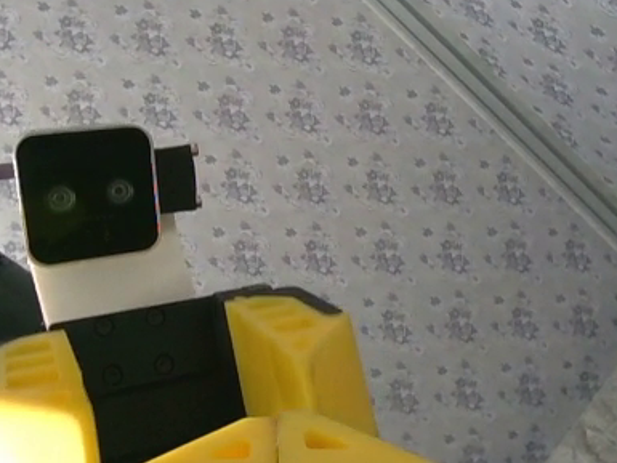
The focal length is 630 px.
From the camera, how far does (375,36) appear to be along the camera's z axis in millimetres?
779

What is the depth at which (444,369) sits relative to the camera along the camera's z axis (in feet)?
2.64

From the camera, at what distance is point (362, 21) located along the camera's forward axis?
2.545ft

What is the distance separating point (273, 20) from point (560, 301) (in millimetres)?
516

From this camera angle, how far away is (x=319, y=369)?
0.444ft

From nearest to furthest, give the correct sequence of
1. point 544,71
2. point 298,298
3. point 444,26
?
point 298,298
point 544,71
point 444,26

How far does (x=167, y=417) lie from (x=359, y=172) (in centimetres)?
60.8

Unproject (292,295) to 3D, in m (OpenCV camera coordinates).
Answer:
(-0.005, 0.020, 0.196)

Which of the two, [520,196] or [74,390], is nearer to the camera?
[74,390]

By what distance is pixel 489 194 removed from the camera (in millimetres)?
814

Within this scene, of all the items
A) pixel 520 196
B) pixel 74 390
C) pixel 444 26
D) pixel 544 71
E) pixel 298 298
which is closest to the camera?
pixel 74 390

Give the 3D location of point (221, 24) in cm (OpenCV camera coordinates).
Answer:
(-10.4, -24.9, 73.8)

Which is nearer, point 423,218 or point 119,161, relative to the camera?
point 119,161

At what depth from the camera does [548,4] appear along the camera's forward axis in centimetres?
61.5

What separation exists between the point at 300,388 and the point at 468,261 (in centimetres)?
70.8

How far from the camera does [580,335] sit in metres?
0.85

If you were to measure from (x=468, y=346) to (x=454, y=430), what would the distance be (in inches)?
4.17

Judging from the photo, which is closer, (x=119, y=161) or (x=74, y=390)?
(x=74, y=390)

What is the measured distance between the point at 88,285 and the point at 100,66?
57.7 cm

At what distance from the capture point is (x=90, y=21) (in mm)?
704

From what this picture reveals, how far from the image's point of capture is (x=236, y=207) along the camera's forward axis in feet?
2.44

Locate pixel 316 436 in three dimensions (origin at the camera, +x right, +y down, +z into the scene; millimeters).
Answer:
(1, 27, 84)

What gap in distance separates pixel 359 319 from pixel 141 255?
0.59m
